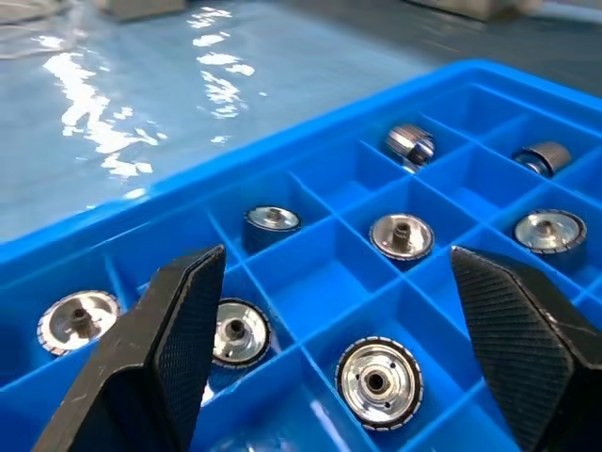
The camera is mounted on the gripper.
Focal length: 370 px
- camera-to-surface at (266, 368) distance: 14.1 cm.
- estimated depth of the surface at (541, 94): 24.1 cm.
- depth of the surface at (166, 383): 6.2 cm.
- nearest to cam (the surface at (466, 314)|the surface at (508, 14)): The surface at (466, 314).
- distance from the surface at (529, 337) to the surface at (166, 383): 6.6 cm.
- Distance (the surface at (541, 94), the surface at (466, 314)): 21.7 cm.
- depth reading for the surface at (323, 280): 20.2 cm.
